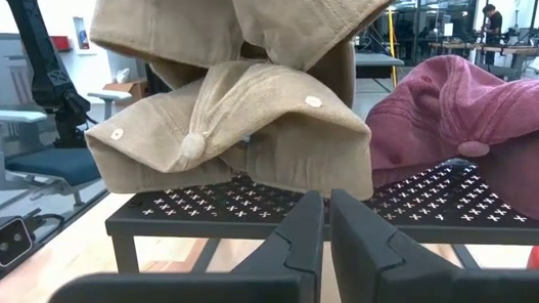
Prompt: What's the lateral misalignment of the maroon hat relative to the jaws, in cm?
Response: right: 13.6

